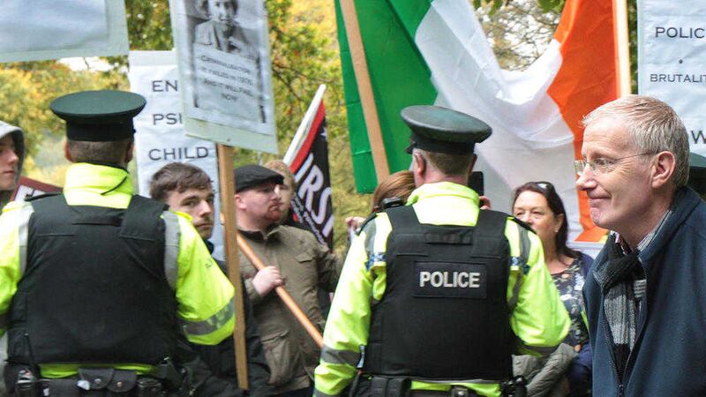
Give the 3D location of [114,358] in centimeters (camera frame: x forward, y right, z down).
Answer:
(429, -88, 59)

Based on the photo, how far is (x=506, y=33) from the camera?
54.1 ft

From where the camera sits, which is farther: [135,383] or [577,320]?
[577,320]

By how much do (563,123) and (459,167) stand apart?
2.59m

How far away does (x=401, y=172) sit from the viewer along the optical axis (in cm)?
574

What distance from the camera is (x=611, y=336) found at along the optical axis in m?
3.12

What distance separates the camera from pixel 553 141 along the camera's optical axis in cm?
707

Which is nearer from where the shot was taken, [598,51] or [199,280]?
[199,280]

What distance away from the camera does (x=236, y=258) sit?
5062 mm

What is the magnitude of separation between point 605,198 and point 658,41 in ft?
11.4

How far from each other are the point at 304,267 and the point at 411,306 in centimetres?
205

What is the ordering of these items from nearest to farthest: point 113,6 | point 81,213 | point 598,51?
1. point 81,213
2. point 113,6
3. point 598,51

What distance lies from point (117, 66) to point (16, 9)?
38.0 ft

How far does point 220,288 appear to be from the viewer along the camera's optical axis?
14.7 feet

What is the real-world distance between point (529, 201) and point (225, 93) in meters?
1.86

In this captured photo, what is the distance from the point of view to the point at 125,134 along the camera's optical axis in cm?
452

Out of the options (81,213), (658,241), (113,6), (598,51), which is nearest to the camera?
(658,241)

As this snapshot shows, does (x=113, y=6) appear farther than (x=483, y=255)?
Yes

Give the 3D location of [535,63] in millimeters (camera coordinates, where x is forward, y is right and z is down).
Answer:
(7152, 1125, -831)

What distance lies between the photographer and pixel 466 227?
4496mm

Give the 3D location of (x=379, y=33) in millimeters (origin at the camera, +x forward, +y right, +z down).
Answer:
(7066, 164, -1004)

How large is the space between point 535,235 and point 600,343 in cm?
142

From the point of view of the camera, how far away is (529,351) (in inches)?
181
